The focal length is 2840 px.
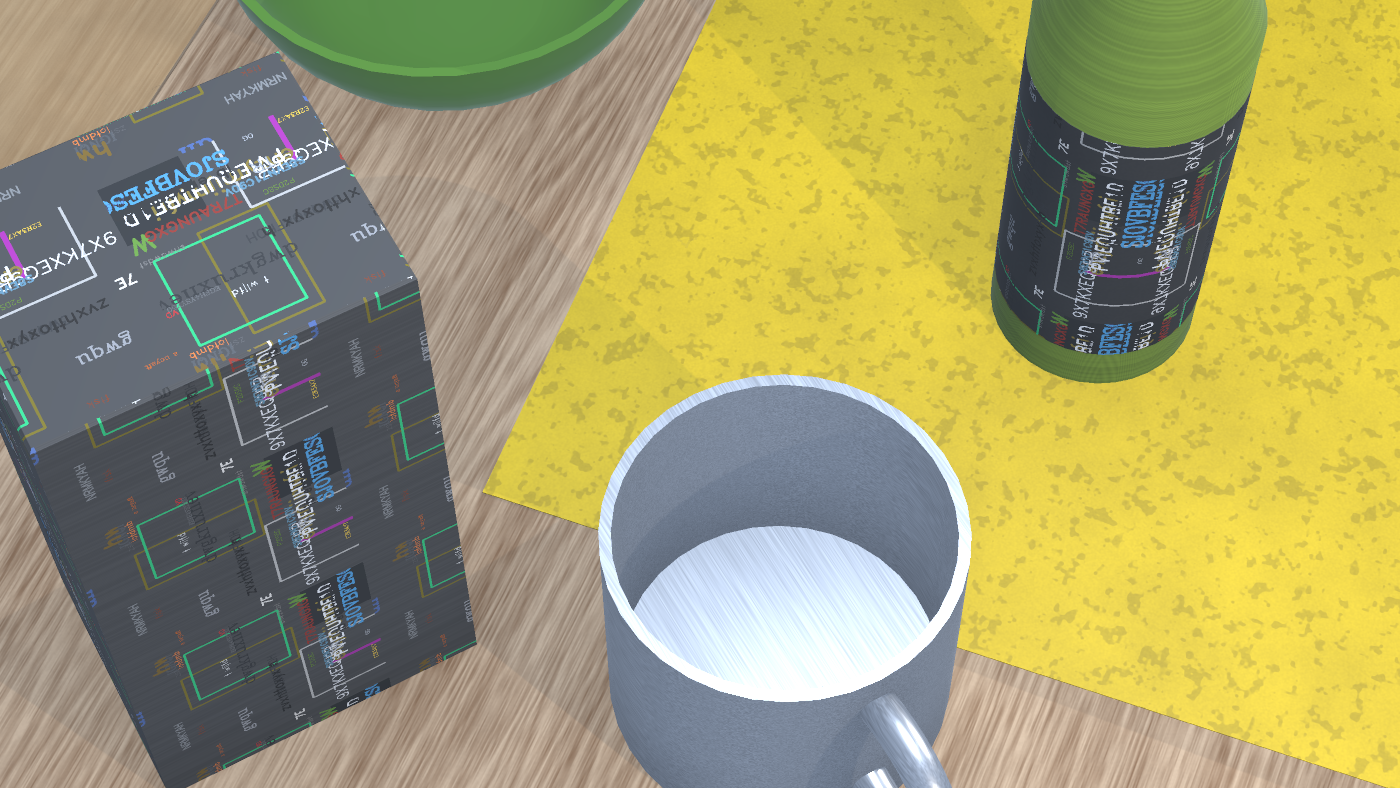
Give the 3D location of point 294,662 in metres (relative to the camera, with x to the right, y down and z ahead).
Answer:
(-0.101, 0.067, 0.705)

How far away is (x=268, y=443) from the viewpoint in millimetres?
622

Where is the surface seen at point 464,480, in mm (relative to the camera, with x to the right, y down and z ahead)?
(-64, 24, 776)

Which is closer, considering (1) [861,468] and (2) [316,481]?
(2) [316,481]

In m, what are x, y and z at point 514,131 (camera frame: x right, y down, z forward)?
(-0.055, -0.077, 0.838)

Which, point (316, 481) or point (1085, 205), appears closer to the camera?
point (316, 481)

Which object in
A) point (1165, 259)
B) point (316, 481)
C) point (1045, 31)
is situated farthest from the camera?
point (1165, 259)

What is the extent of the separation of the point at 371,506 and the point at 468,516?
10.5 cm

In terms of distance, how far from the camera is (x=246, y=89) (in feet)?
2.06

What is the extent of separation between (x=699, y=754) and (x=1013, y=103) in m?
0.25

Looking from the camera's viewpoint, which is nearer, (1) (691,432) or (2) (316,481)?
(2) (316,481)

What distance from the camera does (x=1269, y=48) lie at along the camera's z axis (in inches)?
33.54

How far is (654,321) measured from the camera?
0.80 meters

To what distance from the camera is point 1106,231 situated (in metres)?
0.73

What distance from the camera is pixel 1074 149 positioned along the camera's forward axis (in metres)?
0.71

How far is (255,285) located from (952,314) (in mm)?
261

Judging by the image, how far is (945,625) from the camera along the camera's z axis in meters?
0.67

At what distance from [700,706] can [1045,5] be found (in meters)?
0.19

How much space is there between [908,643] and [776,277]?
12.3cm

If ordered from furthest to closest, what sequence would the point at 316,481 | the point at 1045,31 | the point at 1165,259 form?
the point at 1165,259
the point at 1045,31
the point at 316,481

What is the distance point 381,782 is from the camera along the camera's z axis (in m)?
0.73

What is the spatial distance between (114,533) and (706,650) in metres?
0.18

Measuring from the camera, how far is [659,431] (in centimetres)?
69.5
